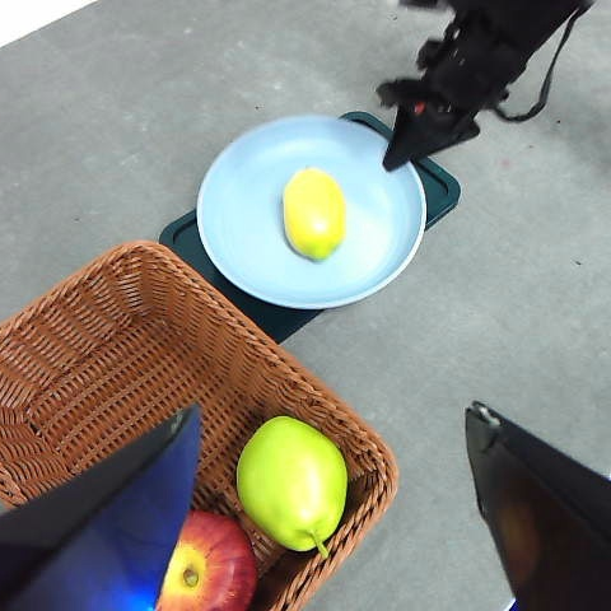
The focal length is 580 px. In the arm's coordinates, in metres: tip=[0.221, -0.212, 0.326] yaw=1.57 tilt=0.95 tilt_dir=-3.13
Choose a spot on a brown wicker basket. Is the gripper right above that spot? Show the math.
Brown wicker basket: at (131, 340)
Spot straight below the gripper: (342, 603)
Error right in the picture ≈ -0.176 m
Error up in the picture ≈ 0.196 m
Picture right, in the arm's axes = (cos(yaw), sin(yaw)) = (cos(1.57), sin(1.57)) = (0.001, 1.000)
Picture up, in the arm's axes = (-sin(yaw), cos(yaw)) = (-1.000, 0.001)
Move = error right · picture right + error up · picture up = -0.176 · (0.001, 1.000) + 0.196 · (-1.000, 0.001) = (-0.196, -0.176) m
Goal = tip + move = (0.221, -0.212) + (-0.196, -0.176) = (0.025, -0.388) m
Distance to move = √((-0.196)² + (-0.176)²) = 0.263 m
Lined up (within 0.02 m)? 0.263 ≥ 0.02, so no
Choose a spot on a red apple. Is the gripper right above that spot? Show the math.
Red apple: at (211, 573)
Spot straight below the gripper: (342, 603)
Error right in the picture ≈ -0.076 m
Error up in the picture ≈ 0.008 m
Picture right, in the arm's axes = (cos(yaw), sin(yaw)) = (cos(1.57), sin(1.57)) = (0.001, 1.000)
Picture up, in the arm's axes = (-sin(yaw), cos(yaw)) = (-1.000, 0.001)
Move = error right · picture right + error up · picture up = -0.076 · (0.001, 1.000) + 0.008 · (-1.000, 0.001) = (-0.008, -0.076) m
Goal = tip + move = (0.221, -0.212) + (-0.008, -0.076) = (0.213, -0.288) m
Distance to move = √((-0.008)² + (-0.076)²) = 0.076 m
Lined up (within 0.02 m)? 0.076 ≥ 0.02, so no
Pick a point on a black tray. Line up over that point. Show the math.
Black tray: at (279, 321)
Spot straight below the gripper: (342, 603)
Error right in the picture ≈ -0.053 m
Error up in the picture ≈ 0.218 m
Picture right, in the arm's axes = (cos(yaw), sin(yaw)) = (cos(1.57), sin(1.57)) = (0.001, 1.000)
Picture up, in the arm's axes = (-sin(yaw), cos(yaw)) = (-1.000, 0.001)
Move = error right · picture right + error up · picture up = -0.053 · (0.001, 1.000) + 0.218 · (-1.000, 0.001) = (-0.218, -0.053) m
Goal = tip + move = (0.221, -0.212) + (-0.218, -0.053) = (0.003, -0.265) m
Distance to move = √((-0.218)² + (-0.053)²) = 0.224 m
Lined up to begin with (within 0.02 m)? 0.224 ≥ 0.02, so no
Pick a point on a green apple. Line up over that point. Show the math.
Green apple: at (293, 474)
Spot straight below the gripper: (342, 603)
Error right in the picture ≈ -0.030 m
Error up in the picture ≈ 0.062 m
Picture right, in the arm's axes = (cos(yaw), sin(yaw)) = (cos(1.57), sin(1.57)) = (0.001, 1.000)
Picture up, in the arm's axes = (-sin(yaw), cos(yaw)) = (-1.000, 0.001)
Move = error right · picture right + error up · picture up = -0.030 · (0.001, 1.000) + 0.062 · (-1.000, 0.001) = (-0.062, -0.030) m
Goal = tip + move = (0.221, -0.212) + (-0.062, -0.030) = (0.159, -0.242) m
Distance to move = √((-0.062)² + (-0.030)²) = 0.069 m
Lined up to begin with (within 0.02 m)? 0.069 ≥ 0.02, so no
